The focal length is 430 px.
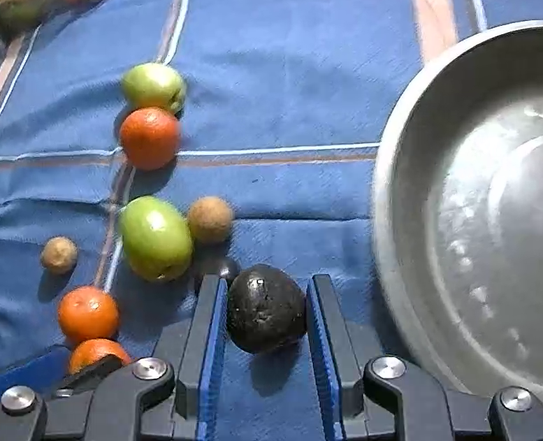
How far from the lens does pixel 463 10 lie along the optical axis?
9.69 inches

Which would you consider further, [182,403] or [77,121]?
[77,121]

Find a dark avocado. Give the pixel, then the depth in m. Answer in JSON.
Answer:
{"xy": [265, 307], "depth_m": 0.115}

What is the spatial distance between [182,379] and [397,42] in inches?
9.69

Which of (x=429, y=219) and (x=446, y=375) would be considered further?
(x=429, y=219)

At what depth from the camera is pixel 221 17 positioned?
311mm

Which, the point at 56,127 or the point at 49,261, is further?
the point at 56,127

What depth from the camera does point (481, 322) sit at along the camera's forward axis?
18.7 centimetres

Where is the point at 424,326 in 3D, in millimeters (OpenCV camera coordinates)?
(65, 46, 171)

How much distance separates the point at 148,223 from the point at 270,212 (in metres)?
0.067

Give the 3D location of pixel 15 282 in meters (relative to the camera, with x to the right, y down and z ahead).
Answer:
(-0.188, 0.050, 0.275)

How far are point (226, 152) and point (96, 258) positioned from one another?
0.359 ft

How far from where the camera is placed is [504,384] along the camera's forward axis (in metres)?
0.168

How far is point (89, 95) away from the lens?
320 mm

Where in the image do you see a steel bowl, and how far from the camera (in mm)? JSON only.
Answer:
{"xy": [411, 186], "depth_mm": 206}

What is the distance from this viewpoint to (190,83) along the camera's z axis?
0.959 feet

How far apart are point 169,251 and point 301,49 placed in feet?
0.523

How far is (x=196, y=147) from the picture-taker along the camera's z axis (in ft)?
0.890

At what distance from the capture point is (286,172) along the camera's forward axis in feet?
0.805
